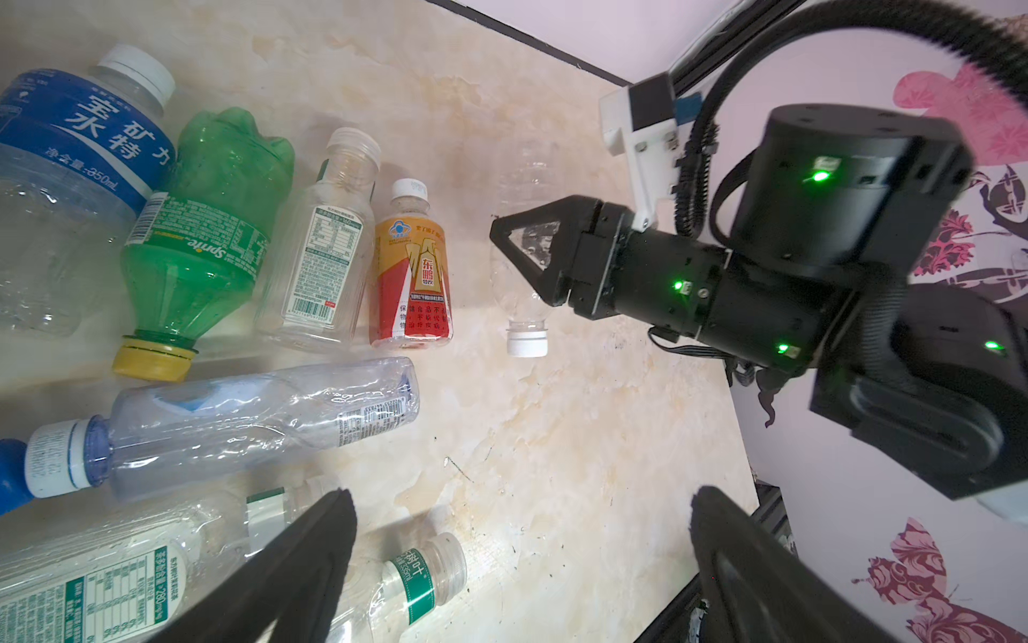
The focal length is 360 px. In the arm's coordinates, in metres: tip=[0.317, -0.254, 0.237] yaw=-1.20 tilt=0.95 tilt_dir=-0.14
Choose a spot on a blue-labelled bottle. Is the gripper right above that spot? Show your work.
Blue-labelled bottle: pixel (180, 434)
Spot straight below the gripper: (346, 463)
Offset right in the image ≈ -0.092 m
Offset up in the image ≈ 0.020 m
Image right, in the arm's axes = (cos(yaw), sin(yaw)) = (cos(-1.20), sin(-1.20)) = (0.362, -0.932)
Image up, in the arm's axes = (-sin(yaw), cos(yaw)) = (0.932, 0.362)
Move = offset right · image right + offset up · image up = -0.092 · (0.362, -0.932) + 0.020 · (0.932, 0.362) = (-0.015, 0.093) m
New position = tip + move = (0.317, -0.254) + (-0.015, 0.093) = (0.302, -0.161) m
Distance to move = √((-0.015)² + 0.093²) = 0.094 m
Lined up (within 0.02 m)? 0.094 ≥ 0.02, so no
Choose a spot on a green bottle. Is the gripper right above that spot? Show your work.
Green bottle: pixel (201, 233)
Spot straight below the gripper: (346, 463)
Offset right in the image ≈ -0.103 m
Offset up in the image ≈ 0.119 m
Image right, in the arm's axes = (cos(yaw), sin(yaw)) = (cos(-1.20), sin(-1.20)) = (0.362, -0.932)
Image up, in the arm's axes = (-sin(yaw), cos(yaw)) = (0.932, 0.362)
Move = offset right · image right + offset up · image up = -0.103 · (0.362, -0.932) + 0.119 · (0.932, 0.362) = (0.074, 0.139) m
New position = tip + move = (0.317, -0.254) + (0.074, 0.139) = (0.391, -0.115) m
Distance to move = √(0.074² + 0.139²) = 0.157 m
Lined up (within 0.02 m)? 0.157 ≥ 0.02, so no
